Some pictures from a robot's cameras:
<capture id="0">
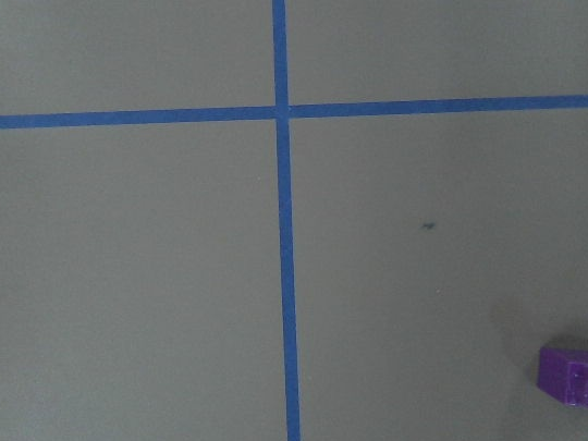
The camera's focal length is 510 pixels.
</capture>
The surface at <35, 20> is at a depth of 14.6 inches.
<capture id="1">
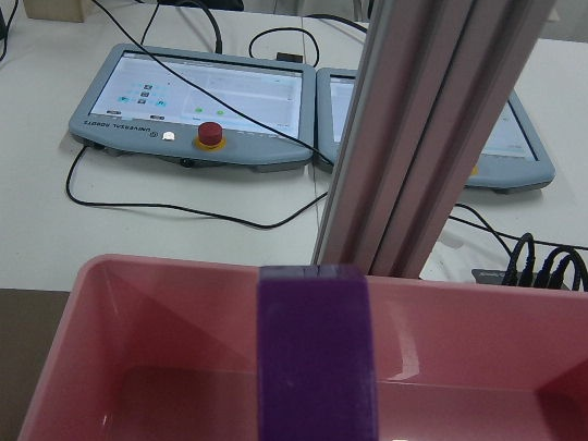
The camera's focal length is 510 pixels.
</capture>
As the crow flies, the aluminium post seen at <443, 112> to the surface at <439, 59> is 1.1 inches.
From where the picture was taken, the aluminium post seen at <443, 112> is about 8.8 inches away.
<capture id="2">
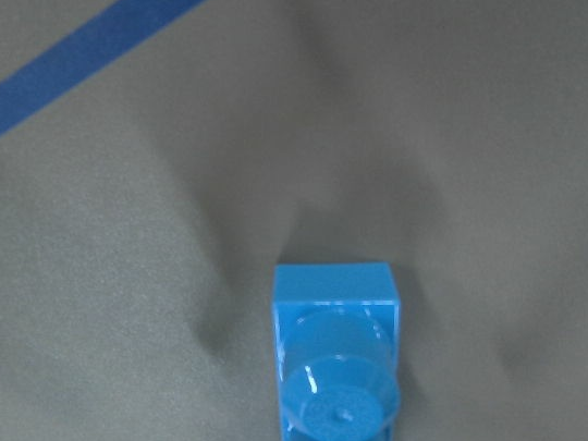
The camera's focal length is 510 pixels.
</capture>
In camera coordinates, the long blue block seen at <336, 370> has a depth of 4.4 inches.
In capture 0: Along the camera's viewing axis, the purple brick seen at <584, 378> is 13.9 inches out.
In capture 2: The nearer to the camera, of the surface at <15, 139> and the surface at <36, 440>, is the surface at <15, 139>.
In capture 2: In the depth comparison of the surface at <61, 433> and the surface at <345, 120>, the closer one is the surface at <345, 120>.
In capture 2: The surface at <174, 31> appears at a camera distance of 4.6 inches.
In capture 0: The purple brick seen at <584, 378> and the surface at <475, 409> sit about 3.2 inches from each other.
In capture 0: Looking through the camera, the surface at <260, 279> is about 15.1 inches away.
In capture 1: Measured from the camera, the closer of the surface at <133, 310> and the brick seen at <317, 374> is the brick seen at <317, 374>.
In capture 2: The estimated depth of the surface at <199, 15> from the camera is 4.5 inches.
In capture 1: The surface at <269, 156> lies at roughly 23.8 inches from the camera.
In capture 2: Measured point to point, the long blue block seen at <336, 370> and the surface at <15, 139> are 3.9 inches apart.
